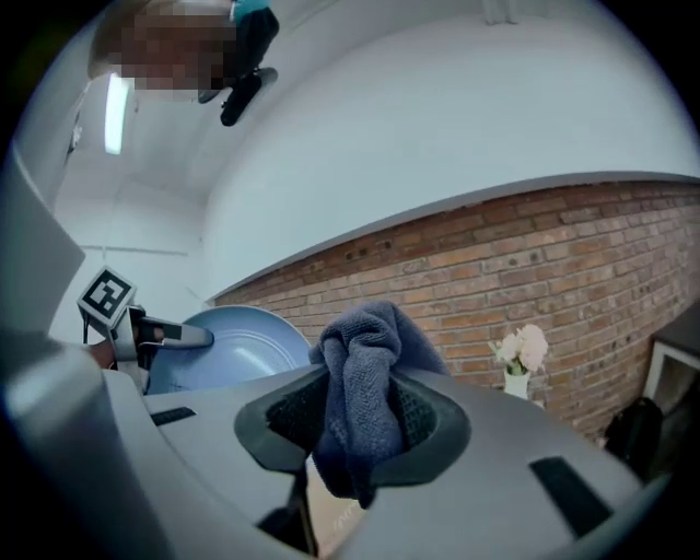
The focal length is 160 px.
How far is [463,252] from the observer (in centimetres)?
55.0

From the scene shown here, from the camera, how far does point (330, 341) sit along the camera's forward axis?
9.7cm

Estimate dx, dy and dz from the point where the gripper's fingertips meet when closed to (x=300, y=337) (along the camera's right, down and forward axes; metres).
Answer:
(-0.067, 0.034, 0.124)

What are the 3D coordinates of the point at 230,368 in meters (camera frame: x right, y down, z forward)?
(-0.177, 0.132, 0.194)

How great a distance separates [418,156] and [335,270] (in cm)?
63.3

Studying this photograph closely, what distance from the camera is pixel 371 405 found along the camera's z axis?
7.2 cm

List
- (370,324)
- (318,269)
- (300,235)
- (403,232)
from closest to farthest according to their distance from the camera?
(370,324)
(403,232)
(300,235)
(318,269)

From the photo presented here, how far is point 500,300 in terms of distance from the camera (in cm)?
47.0

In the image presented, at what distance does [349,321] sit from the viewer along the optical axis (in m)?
0.096

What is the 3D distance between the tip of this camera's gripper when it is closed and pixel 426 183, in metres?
0.596

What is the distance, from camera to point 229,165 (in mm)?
1791

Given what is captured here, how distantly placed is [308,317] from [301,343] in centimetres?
76.5

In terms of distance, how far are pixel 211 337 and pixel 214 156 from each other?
2.977 metres

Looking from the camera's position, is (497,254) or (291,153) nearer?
(497,254)

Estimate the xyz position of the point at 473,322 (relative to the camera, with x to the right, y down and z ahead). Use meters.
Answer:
(0.449, 0.159, 0.515)

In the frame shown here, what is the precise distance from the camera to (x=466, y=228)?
1.781 ft

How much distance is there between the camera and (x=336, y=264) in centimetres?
86.3

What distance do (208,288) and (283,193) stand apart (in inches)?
78.64

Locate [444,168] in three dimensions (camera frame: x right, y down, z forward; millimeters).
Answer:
(314, -367, 448)

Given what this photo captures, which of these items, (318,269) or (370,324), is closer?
(370,324)

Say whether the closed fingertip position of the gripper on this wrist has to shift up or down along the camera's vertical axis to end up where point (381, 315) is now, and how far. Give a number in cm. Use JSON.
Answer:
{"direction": "up", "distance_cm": 3.0}

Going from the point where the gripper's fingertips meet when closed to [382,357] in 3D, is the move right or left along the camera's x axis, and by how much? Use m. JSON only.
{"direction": "right", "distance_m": 0.024}

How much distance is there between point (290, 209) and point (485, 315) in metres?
1.042

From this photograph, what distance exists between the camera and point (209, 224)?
2.046 metres

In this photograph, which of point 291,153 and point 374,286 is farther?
point 291,153

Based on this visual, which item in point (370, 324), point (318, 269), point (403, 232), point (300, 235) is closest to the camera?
point (370, 324)

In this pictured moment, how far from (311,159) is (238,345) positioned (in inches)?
37.42
